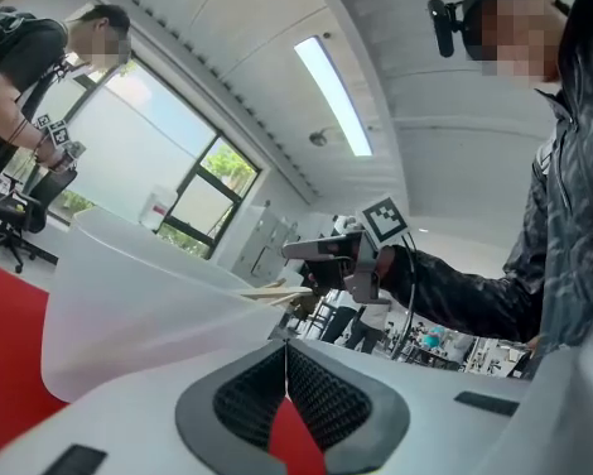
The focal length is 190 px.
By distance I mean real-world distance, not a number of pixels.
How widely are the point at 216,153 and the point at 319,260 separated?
9.968 feet

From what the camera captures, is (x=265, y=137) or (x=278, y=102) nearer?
(x=278, y=102)

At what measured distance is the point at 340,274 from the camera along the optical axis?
295 mm

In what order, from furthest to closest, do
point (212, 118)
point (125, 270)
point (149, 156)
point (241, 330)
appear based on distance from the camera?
point (212, 118) → point (149, 156) → point (241, 330) → point (125, 270)

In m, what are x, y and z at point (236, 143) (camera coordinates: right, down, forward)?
(-0.954, -1.525, 2.815)

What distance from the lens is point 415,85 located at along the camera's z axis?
1.26 meters

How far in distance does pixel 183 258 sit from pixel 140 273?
274 mm

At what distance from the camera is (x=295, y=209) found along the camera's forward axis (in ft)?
12.33

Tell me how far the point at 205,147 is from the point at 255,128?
0.81 meters

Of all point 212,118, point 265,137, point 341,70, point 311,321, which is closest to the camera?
point 341,70

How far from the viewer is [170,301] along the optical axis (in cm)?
18.7

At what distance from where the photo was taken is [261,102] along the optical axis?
222.7cm

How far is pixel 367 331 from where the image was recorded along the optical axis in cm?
238.6

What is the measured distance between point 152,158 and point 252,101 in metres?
1.58

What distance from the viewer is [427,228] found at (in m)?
2.56

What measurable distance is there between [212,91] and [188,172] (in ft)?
3.83

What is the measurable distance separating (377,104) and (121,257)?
1958 mm

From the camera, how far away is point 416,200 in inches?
103.07

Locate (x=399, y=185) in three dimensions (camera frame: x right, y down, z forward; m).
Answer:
(1.304, -0.667, 2.228)

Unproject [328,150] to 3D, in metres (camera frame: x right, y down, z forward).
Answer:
(0.469, -1.250, 2.611)

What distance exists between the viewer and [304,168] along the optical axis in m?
3.27

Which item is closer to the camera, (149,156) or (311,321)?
(149,156)
